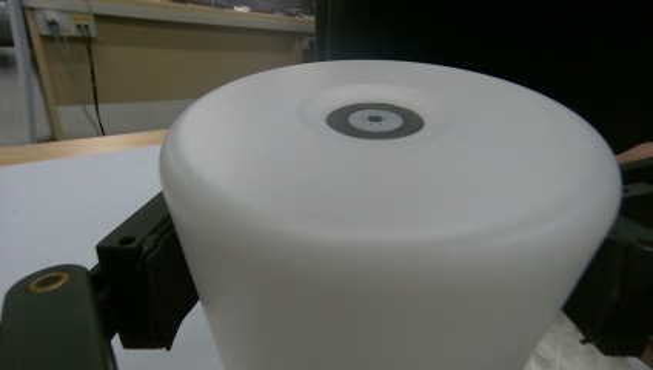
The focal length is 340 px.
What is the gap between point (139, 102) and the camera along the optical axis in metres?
1.473

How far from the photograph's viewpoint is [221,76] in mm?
1628

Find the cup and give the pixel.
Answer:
(393, 215)

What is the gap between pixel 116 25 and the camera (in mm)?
1294

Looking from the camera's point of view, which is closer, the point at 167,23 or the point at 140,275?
the point at 140,275

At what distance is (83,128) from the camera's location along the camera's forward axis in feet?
4.667

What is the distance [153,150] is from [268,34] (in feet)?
4.874

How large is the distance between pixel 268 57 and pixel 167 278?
71.73 inches

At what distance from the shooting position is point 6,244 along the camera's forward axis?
0.768 ft

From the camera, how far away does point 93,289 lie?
0.203 feet

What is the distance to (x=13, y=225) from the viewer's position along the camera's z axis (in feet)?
0.821

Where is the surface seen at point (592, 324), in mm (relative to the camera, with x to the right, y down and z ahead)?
(59, 31, 74)

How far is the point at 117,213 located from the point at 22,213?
0.067 meters

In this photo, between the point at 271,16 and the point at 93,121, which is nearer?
the point at 93,121

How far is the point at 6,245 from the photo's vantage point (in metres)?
0.232

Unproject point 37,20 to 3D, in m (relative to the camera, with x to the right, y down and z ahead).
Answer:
(-1.006, -0.573, 1.159)

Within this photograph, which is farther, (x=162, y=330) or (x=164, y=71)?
(x=164, y=71)

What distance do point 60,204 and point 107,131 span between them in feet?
4.617
